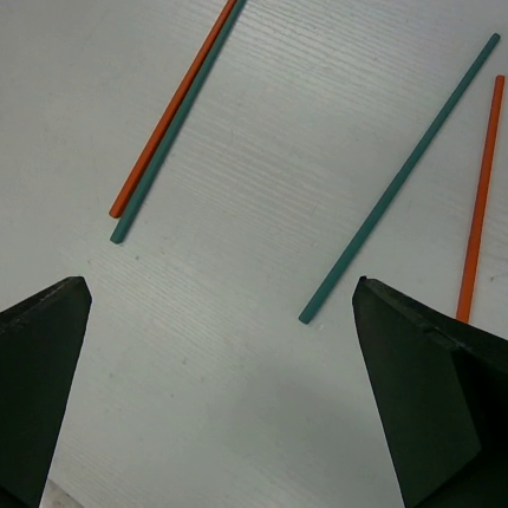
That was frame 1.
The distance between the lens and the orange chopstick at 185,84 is 0.30 m.
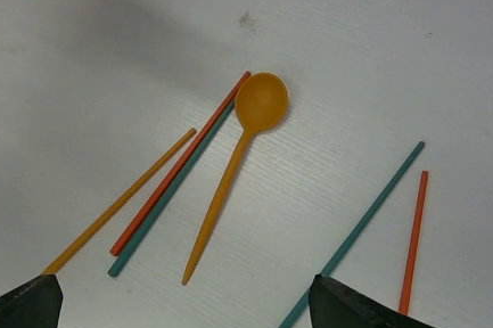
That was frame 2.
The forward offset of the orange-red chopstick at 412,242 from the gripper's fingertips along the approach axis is 0.11 m.
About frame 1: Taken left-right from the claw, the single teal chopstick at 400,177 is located 0.10 m right.
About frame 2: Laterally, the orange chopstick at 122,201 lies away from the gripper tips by 0.05 m left.
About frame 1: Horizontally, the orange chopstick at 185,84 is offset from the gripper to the left.
